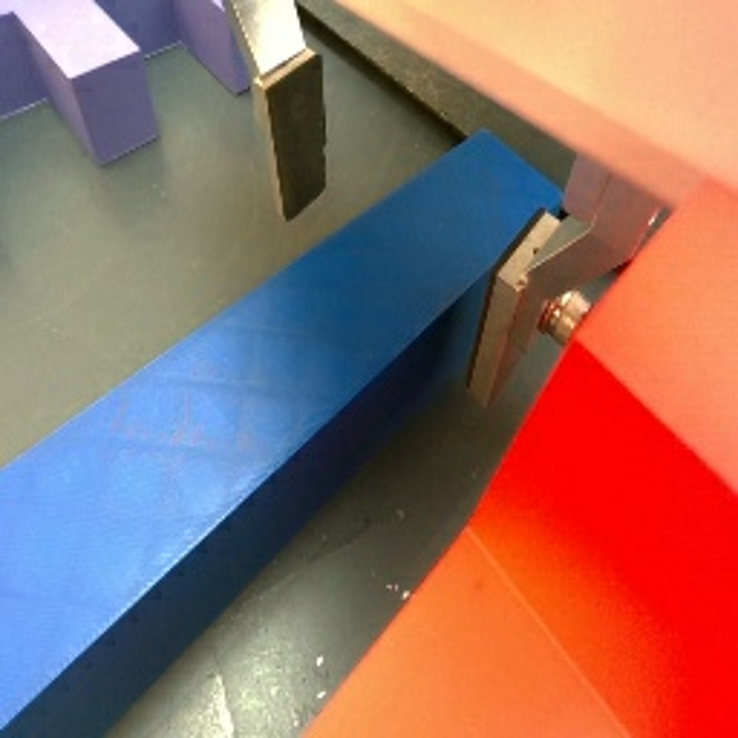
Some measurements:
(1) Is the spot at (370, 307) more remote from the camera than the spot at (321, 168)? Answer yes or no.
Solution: No.
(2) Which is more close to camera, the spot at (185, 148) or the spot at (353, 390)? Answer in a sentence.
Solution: Looking at the spot at (185, 148) and the spot at (353, 390), the camera sits closer to the spot at (353, 390).
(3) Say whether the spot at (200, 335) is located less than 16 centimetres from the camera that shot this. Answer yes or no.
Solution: Yes.
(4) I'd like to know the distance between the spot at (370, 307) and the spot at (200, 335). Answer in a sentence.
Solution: Between the spot at (370, 307) and the spot at (200, 335), the distance is 4.5 centimetres.
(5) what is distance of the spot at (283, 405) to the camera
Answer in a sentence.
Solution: Measured from the camera, the spot at (283, 405) is 10.8 centimetres away.
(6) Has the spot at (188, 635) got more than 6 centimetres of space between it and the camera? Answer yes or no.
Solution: Yes.
